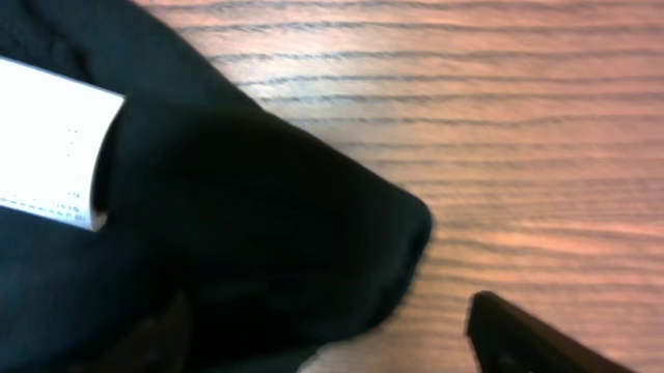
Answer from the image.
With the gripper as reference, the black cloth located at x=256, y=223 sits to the left.
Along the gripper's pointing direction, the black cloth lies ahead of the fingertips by 2 inches.
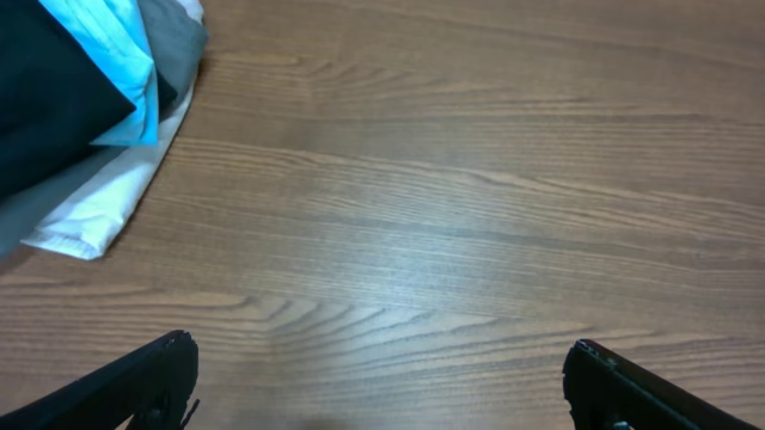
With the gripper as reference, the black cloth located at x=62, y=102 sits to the left.
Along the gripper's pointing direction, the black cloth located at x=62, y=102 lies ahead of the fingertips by 8 inches.
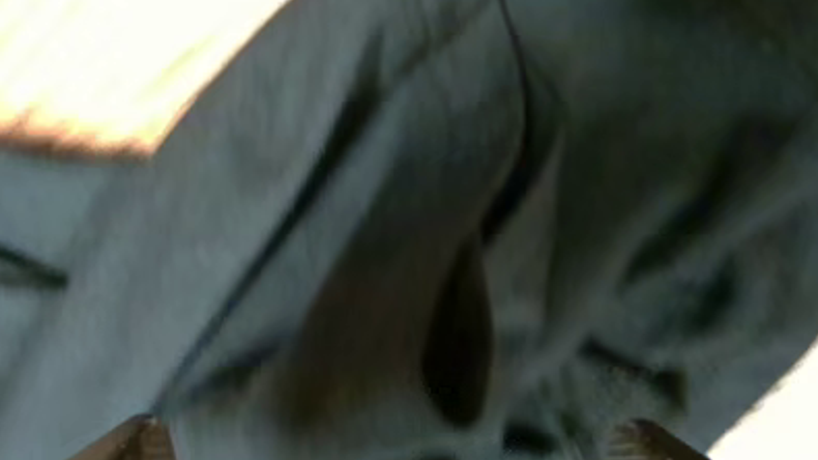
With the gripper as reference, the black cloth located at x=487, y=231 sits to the right.
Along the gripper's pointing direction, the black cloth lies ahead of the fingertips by 3 inches.
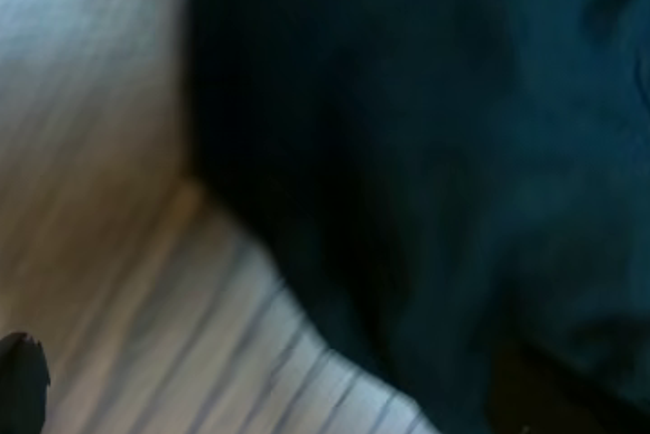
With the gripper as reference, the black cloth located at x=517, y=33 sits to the right.
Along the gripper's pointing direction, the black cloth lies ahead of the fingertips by 2 inches.
